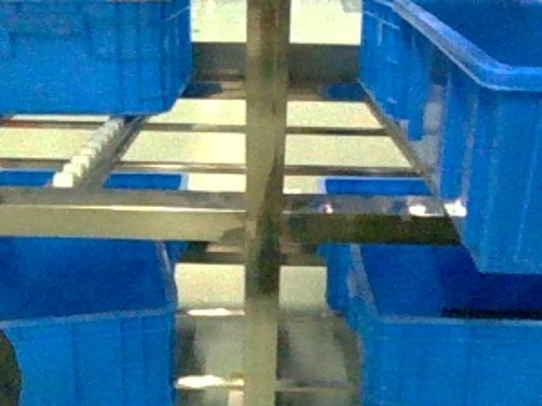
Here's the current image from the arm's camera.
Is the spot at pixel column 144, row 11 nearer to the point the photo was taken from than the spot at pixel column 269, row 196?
no
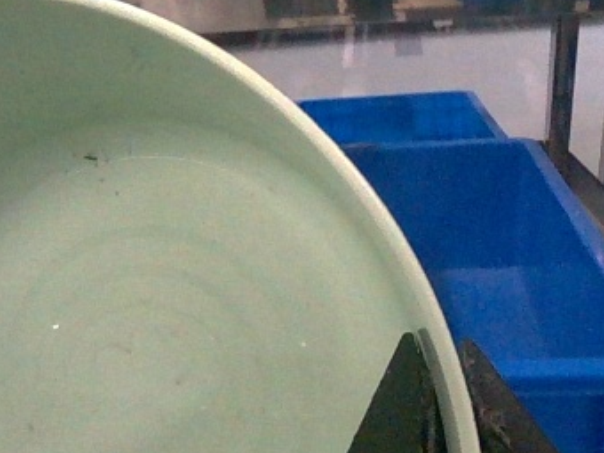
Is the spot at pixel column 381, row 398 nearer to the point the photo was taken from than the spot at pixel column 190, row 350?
yes
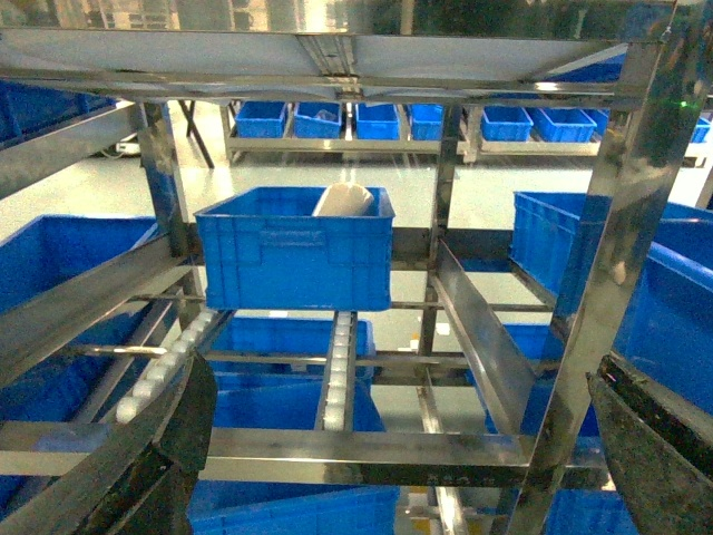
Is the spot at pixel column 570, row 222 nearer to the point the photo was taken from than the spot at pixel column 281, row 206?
yes
